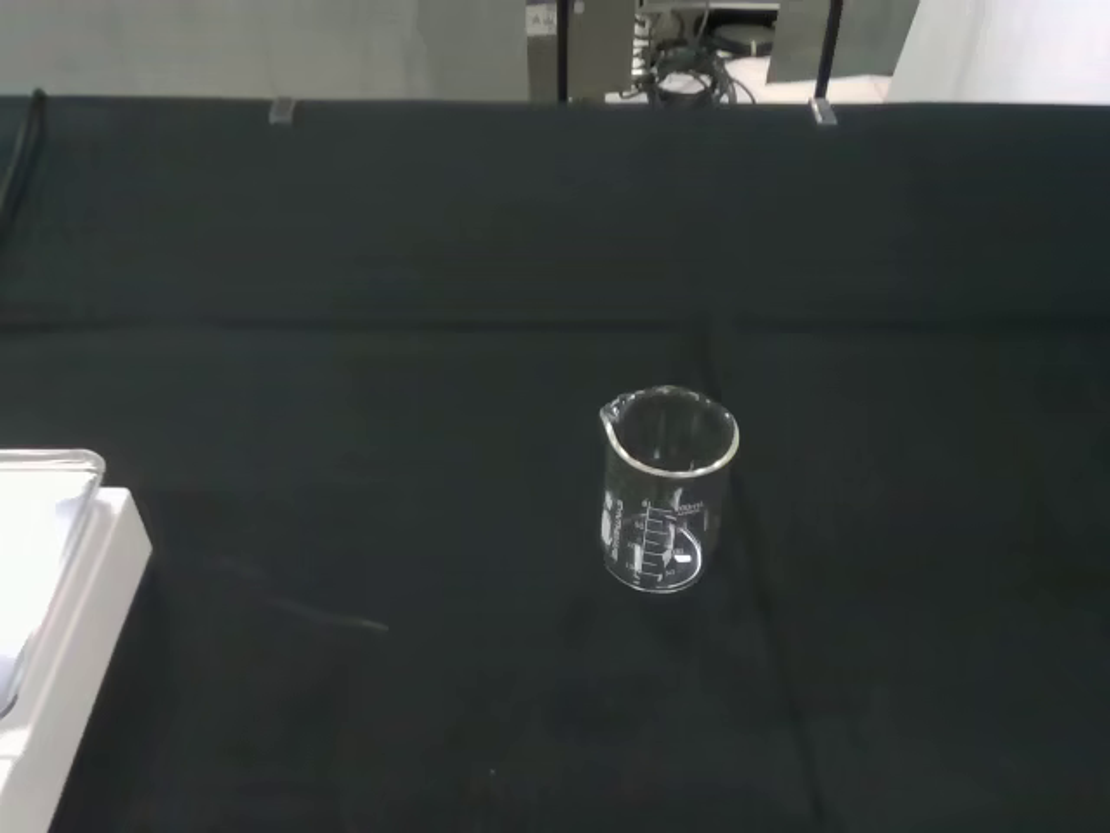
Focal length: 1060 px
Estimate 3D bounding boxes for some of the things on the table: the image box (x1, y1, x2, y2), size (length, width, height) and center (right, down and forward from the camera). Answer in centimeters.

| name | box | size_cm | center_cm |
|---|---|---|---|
| clear glass beaker | [600, 385, 739, 594] | [6.6, 6.5, 9.2] | [5.8, 4.3, 57.4] |

